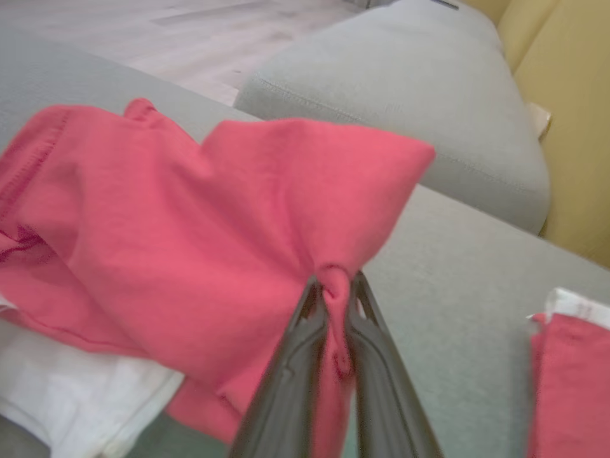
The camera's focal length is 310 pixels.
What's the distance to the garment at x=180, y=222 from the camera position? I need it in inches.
I'd say 4.9 in.
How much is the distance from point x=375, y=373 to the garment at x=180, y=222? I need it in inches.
Estimated: 3.6 in.
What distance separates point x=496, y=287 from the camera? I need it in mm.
Somewhere near 218 mm.
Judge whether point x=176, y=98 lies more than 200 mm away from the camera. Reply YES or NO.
YES
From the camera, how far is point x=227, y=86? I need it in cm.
About 123.6 cm from the camera.
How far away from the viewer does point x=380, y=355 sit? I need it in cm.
6.7 cm.
